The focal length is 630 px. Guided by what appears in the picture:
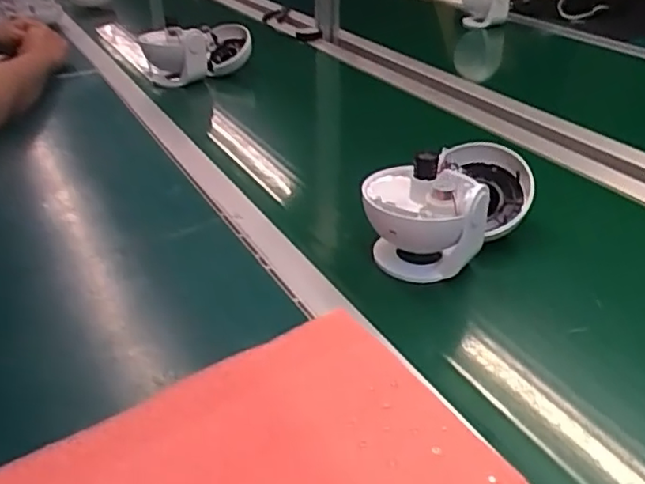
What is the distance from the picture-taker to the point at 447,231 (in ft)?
1.913

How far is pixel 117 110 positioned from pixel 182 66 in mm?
157

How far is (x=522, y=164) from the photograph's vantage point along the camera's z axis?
67.2cm

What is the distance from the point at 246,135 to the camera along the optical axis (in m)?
1.197

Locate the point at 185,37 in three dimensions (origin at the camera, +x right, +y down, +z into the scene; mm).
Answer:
(-239, -357, 1099)

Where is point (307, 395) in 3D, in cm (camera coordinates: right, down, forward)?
(-1.1, 11.7, 48.2)

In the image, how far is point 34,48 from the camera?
1184mm

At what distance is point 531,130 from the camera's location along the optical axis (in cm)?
94.6

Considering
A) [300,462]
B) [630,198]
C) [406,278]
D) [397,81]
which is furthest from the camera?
[397,81]

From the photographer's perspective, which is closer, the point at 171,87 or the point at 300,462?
the point at 300,462

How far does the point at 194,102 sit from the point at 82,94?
19.2 cm

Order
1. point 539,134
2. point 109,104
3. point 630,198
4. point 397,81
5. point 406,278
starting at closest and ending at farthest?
point 406,278, point 630,198, point 539,134, point 109,104, point 397,81

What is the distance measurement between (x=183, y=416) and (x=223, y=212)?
1.040 ft

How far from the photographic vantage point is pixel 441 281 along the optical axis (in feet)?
2.032

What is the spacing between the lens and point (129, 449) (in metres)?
0.437

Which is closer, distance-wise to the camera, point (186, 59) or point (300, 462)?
point (300, 462)

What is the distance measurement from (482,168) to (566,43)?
104.3 centimetres

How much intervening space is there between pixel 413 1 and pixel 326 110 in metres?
0.883

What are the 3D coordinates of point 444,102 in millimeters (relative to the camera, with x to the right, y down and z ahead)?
(209, -239, 1079)

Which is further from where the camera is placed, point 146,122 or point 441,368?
point 146,122

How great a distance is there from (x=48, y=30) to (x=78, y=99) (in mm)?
231

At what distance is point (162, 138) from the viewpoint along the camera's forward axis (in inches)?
37.48

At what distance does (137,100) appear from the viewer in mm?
1061
